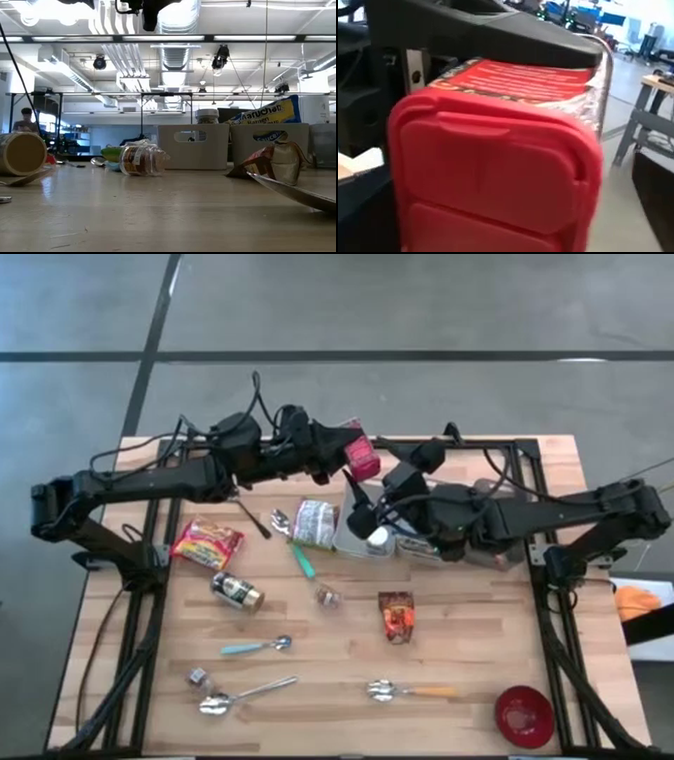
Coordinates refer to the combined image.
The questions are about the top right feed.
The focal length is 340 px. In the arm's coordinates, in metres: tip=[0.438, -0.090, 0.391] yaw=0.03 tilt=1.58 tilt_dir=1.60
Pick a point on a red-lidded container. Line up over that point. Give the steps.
Red-lidded container: at (528, 74)
Spot straight below the gripper: (533, 171)
Gap right in the picture ≈ -0.008 m
Gap up in the picture ≈ -0.003 m
Picture right, in the arm's axes = (cos(yaw), sin(yaw)) = (cos(0.03), sin(0.03)) = (1.000, 0.030)
Picture up, in the arm's axes = (-sin(yaw), cos(yaw)) = (-0.030, 1.000)
Move = gap right · picture right + gap up · picture up = -0.008 · (1.000, 0.030) + (-0.003) · (-0.030, 1.000) = (-0.008, -0.003) m
New position = tip + move = (0.438, -0.090) + (-0.008, -0.003) = (0.430, -0.093) m
Length of the move = √((-0.008)² + (-0.003)²) = 0.009 m
Lined up before moving (within 0.02 m)? 0.009 < 0.02, so yes
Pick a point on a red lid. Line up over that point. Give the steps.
Red lid: at (494, 199)
Spot straight below the gripper: (533, 171)
Gap right in the picture ≈ -0.014 m
Gap up in the picture ≈ -0.033 m
Picture right, in the arm's axes = (cos(yaw), sin(yaw)) = (cos(0.03), sin(0.03)) = (1.000, 0.030)
Picture up, in the arm's axes = (-sin(yaw), cos(yaw)) = (-0.030, 1.000)
Move = gap right · picture right + gap up · picture up = -0.014 · (1.000, 0.030) + (-0.033) · (-0.030, 1.000) = (-0.013, -0.033) m
New position = tip + move = (0.438, -0.090) + (-0.013, -0.033) = (0.425, -0.123) m
Length of the move = √((-0.013)² + (-0.033)²) = 0.035 m
Lined up before moving (within 0.02 m)? 0.035 ≥ 0.02, so no
